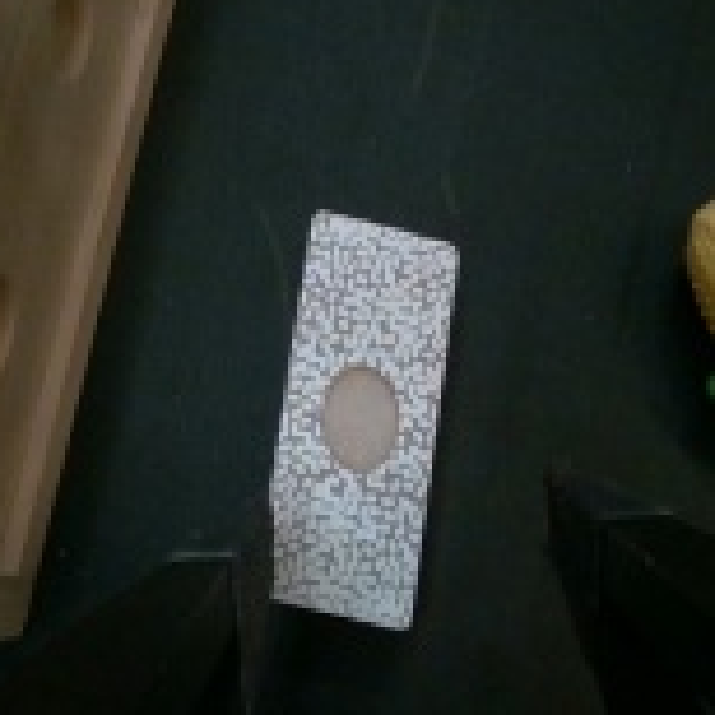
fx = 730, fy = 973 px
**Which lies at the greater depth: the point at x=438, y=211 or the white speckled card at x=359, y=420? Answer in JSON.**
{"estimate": "point at x=438, y=211"}

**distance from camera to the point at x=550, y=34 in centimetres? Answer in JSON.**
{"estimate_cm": 21.7}

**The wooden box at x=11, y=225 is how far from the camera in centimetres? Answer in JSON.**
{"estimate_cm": 15.5}

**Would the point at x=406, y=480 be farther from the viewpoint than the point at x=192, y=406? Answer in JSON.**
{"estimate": false}

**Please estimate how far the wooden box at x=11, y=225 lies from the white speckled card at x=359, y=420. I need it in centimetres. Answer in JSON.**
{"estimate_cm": 8.2}

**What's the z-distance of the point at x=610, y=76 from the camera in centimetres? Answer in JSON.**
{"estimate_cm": 21.5}

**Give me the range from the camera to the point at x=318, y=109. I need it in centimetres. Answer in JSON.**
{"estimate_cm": 21.4}

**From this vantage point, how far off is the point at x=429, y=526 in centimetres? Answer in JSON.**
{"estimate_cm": 19.8}

